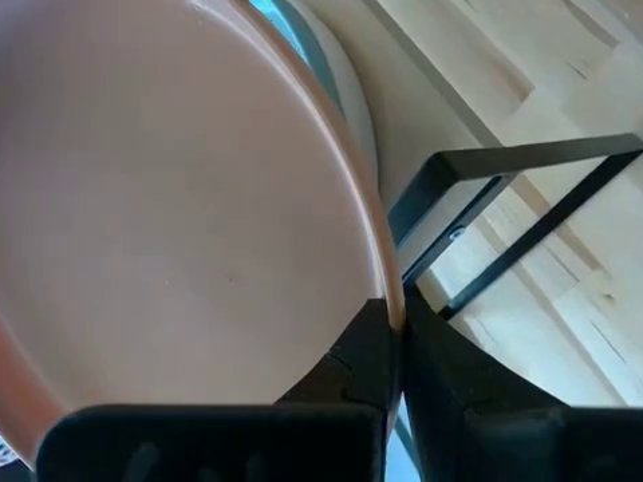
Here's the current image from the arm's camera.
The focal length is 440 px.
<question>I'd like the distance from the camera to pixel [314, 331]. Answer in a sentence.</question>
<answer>Looking through the camera, pixel [314, 331] is about 12.3 centimetres away.</answer>
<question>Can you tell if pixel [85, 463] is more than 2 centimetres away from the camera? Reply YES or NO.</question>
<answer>YES</answer>
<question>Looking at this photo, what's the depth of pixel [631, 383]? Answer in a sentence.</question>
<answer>The z-distance from the camera to pixel [631, 383] is 24.4 centimetres.</answer>
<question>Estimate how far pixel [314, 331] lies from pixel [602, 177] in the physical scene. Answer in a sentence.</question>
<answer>In the real scene, pixel [602, 177] and pixel [314, 331] are separated by 21.5 centimetres, point to point.</answer>
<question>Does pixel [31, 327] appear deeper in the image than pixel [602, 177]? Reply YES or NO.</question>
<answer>NO</answer>
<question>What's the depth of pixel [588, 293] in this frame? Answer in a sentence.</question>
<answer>From the viewpoint of this photo, pixel [588, 293] is 25.8 centimetres away.</answer>
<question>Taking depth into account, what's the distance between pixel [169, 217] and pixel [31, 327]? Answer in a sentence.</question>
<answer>From pixel [169, 217] to pixel [31, 327] it is 8.7 centimetres.</answer>
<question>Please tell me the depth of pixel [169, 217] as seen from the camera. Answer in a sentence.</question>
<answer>The distance from the camera to pixel [169, 217] is 14.1 centimetres.</answer>
